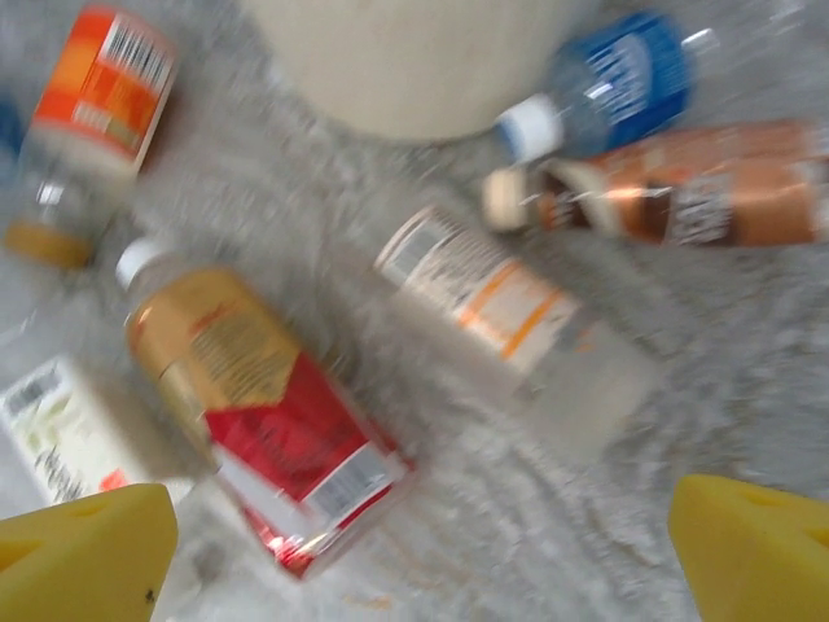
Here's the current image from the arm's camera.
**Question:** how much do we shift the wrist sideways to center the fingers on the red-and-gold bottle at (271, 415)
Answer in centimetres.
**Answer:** 6 centimetres left

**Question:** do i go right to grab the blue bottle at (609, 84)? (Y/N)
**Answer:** Y

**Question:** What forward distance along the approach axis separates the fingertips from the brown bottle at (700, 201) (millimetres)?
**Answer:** 158 millimetres

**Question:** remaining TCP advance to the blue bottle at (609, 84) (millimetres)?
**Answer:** 198 millimetres

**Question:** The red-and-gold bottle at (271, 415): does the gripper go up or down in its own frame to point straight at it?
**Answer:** down

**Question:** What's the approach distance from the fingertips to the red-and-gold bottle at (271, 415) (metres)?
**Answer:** 0.10 metres

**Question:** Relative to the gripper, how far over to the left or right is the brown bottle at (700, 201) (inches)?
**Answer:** 5 inches right

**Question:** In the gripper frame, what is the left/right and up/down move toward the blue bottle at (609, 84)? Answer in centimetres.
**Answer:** 9 centimetres right, 7 centimetres up

